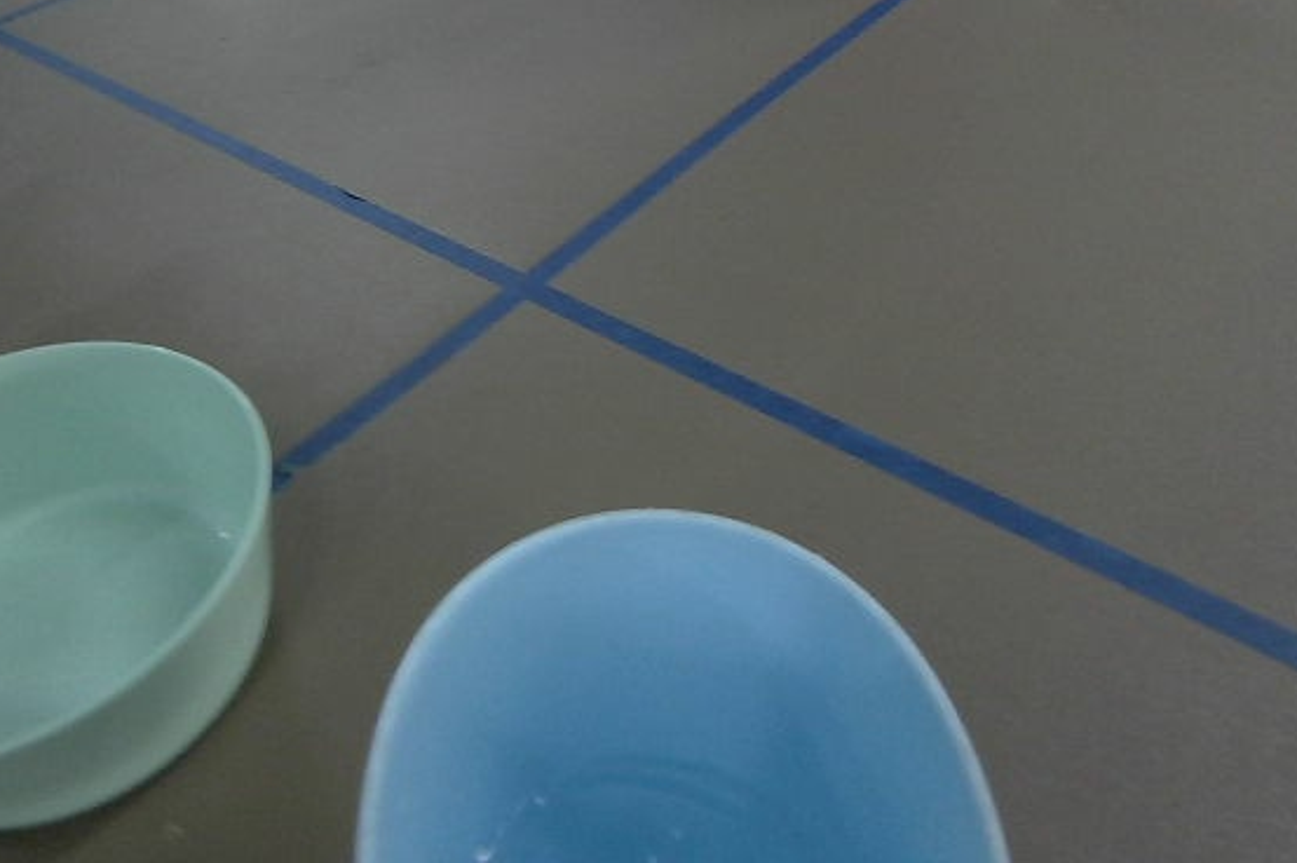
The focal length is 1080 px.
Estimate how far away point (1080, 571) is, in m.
0.264
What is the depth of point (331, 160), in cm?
45.0
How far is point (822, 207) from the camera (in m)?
0.394
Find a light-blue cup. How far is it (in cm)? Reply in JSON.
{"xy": [648, 685], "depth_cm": 18.7}
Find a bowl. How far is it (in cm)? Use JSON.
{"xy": [43, 540], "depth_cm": 29.1}
